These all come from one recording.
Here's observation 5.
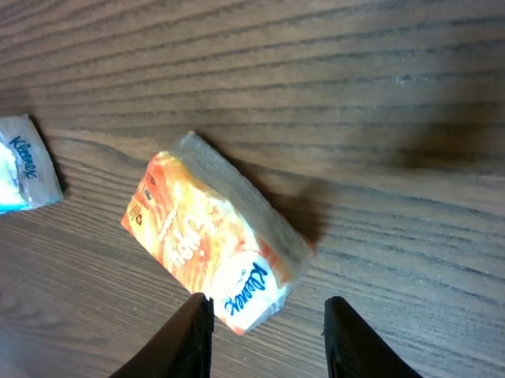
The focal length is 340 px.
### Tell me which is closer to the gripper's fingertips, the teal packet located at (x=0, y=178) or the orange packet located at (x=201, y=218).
orange packet

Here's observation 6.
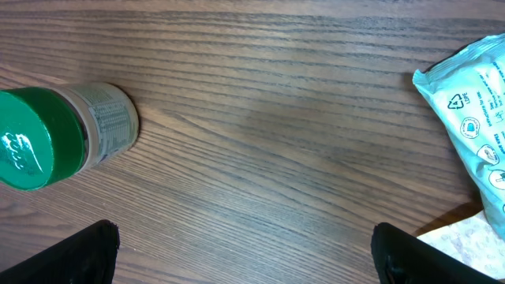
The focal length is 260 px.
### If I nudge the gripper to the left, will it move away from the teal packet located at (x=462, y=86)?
yes

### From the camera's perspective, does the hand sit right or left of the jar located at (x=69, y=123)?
right

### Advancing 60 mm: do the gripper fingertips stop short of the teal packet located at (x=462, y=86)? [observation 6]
yes

